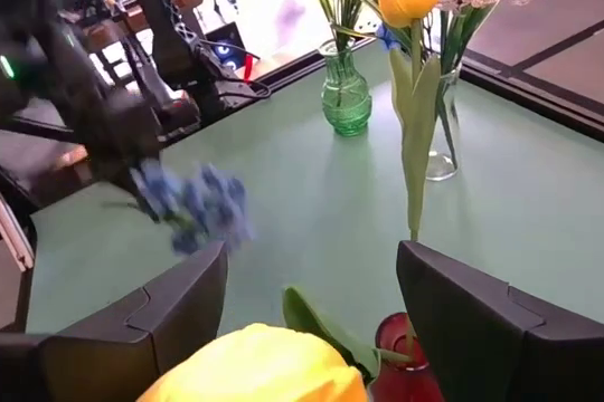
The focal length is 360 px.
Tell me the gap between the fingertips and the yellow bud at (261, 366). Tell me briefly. The yellow bud at (261, 366) sits 2.0 inches from the gripper's fingertips.
